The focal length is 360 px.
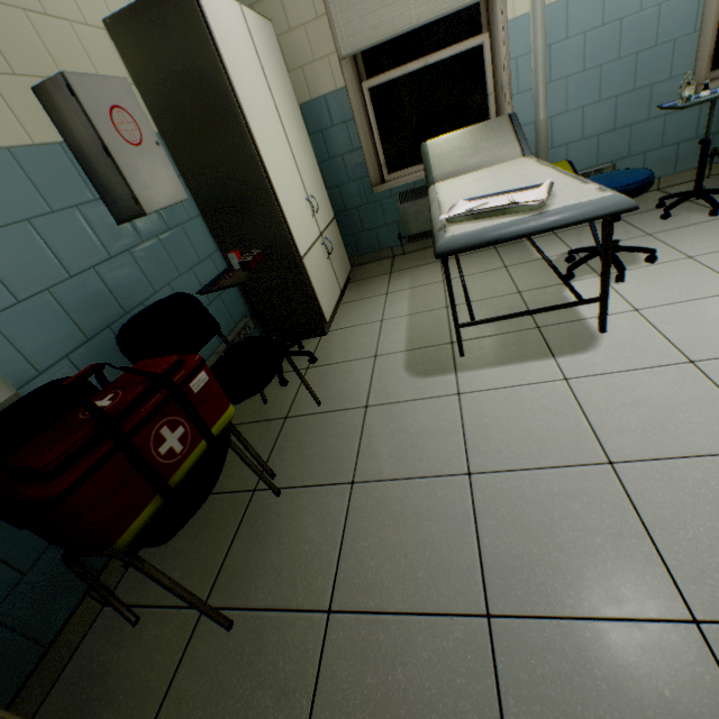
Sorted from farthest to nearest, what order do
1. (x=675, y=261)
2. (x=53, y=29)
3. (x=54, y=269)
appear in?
(x=675, y=261) > (x=53, y=29) > (x=54, y=269)

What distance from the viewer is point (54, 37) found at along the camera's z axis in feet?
5.51

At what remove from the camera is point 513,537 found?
120 centimetres

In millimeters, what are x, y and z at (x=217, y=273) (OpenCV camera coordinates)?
(-1010, -611, 2555)

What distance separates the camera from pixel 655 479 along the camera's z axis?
1220 millimetres

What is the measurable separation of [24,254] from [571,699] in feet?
7.41

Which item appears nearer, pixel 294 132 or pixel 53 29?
pixel 53 29

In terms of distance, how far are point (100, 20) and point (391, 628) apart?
3.17 metres

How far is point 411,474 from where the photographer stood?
1.53 meters

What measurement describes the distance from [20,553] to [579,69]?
458cm

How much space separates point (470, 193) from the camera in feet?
7.29

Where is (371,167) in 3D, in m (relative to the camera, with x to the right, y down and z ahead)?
(0.12, -1.88, 3.54)

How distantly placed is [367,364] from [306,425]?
0.59 m

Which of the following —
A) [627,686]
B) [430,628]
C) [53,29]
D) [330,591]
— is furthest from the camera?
[53,29]

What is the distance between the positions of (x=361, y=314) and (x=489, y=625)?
91.6 inches

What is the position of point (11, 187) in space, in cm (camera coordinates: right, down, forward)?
(-136, -67, 140)

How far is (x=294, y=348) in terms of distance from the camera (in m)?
2.86

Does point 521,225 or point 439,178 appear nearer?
point 521,225

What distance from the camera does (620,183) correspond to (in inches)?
80.1

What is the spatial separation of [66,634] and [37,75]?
228 cm

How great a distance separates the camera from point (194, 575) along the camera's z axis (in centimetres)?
144

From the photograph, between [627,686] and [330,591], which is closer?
[627,686]

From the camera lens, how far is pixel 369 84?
3.27 metres
